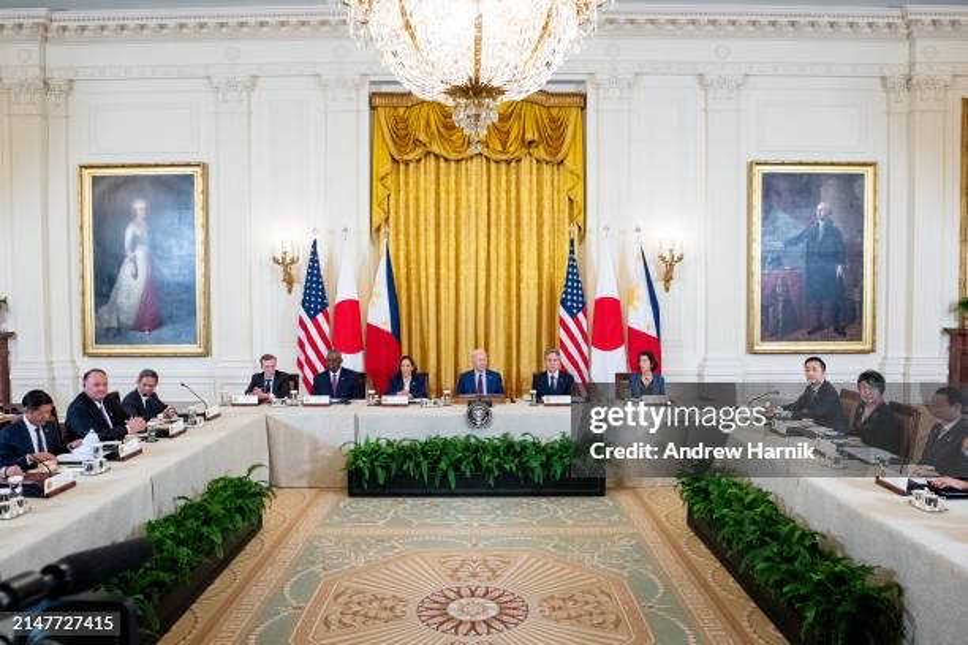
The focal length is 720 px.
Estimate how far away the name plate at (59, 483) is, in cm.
415.6
